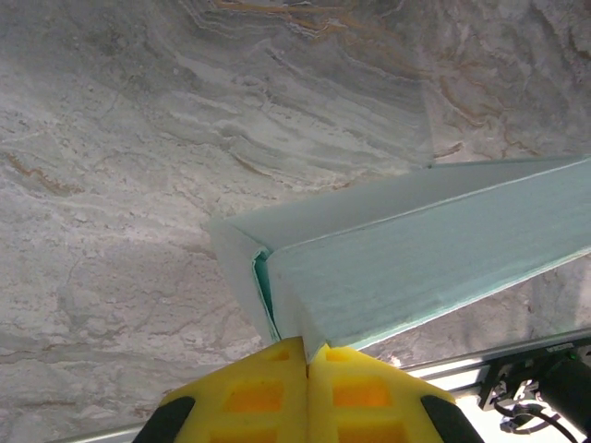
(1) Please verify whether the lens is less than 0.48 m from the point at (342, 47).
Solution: Yes
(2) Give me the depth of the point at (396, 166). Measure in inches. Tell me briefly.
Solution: Measured from the camera, the point at (396, 166) is 9.2 in away.
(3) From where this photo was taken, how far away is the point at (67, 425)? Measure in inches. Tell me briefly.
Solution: In camera coordinates, the point at (67, 425) has a depth of 8.8 in.
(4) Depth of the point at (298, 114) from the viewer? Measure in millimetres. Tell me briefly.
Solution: From the viewpoint of this photo, the point at (298, 114) is 198 mm away.
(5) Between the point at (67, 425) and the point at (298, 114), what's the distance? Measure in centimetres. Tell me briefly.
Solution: distance from the point at (67, 425) to the point at (298, 114) is roughly 23.7 cm
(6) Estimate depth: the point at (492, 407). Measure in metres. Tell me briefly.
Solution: From the lens, the point at (492, 407) is about 0.407 m away.
